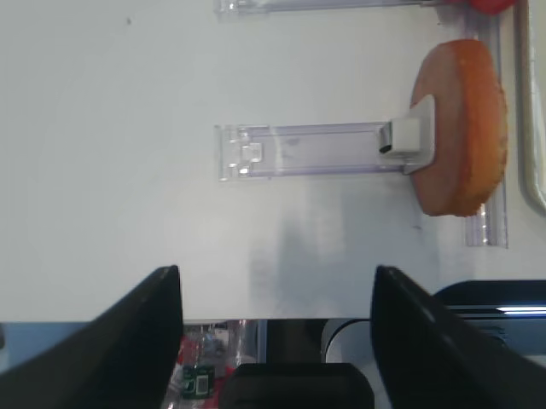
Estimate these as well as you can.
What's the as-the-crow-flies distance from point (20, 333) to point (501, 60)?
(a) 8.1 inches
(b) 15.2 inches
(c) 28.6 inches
(b) 15.2 inches
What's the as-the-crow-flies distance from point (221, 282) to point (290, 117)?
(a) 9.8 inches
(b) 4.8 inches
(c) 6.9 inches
(b) 4.8 inches
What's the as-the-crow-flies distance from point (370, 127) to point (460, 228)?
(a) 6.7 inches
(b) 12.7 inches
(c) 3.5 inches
(c) 3.5 inches
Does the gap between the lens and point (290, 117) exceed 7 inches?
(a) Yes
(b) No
(a) Yes
